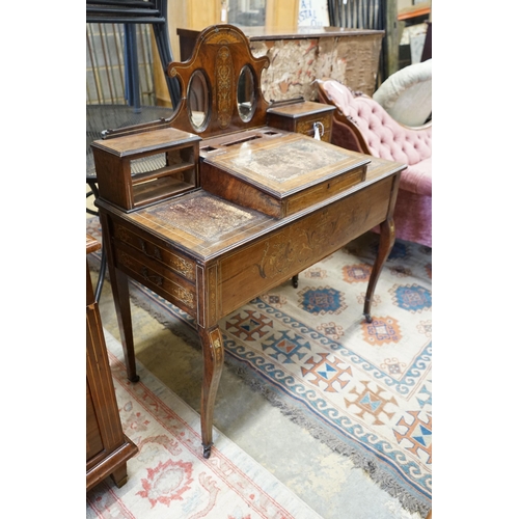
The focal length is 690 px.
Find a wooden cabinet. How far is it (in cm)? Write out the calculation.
Location: (101, 401)
Opposite edges: (86, 237), (117, 486)
Apparent size = √((117 - 86)² + (486 - 237)²) = 251 px
Physical size ≈ 84.8 cm
Distance = focal length × physical size / apparent size = 690 × 84.8 / 251 = 233.1 cm
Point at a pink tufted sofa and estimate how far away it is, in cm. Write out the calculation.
Location: (388, 145)
Opposite edges: (330, 79), (430, 245)
Apparent size = √((430 - 330)² + (245 - 79)²) = 194 px
Physical size ≈ 103.3 cm
Distance = focal length × physical size / apparent size = 690 × 103.3 / 194 = 367.4 cm
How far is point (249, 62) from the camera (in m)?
2.70
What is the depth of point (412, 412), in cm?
283.1
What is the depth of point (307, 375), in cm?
298.2
